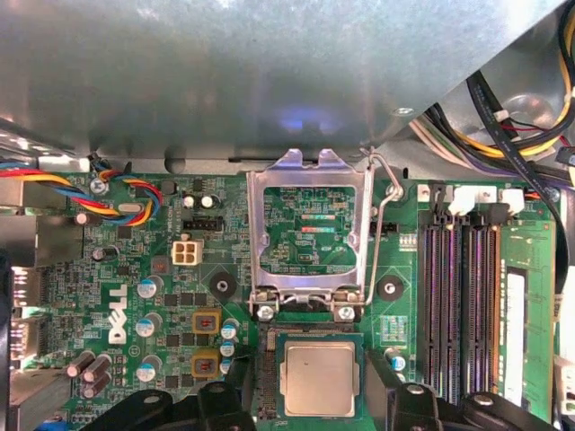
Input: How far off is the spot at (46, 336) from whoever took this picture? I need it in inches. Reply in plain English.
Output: The distance from the camera to the spot at (46, 336) is 6.2 inches.
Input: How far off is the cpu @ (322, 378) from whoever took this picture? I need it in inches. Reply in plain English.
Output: The distance from the camera to the cpu @ (322, 378) is 6.0 inches.
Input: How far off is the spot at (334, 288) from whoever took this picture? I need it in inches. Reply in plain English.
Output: The distance from the camera to the spot at (334, 288) is 6.1 inches.
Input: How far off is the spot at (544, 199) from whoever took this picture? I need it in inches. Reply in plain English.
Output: The distance from the camera to the spot at (544, 199) is 5.9 inches.
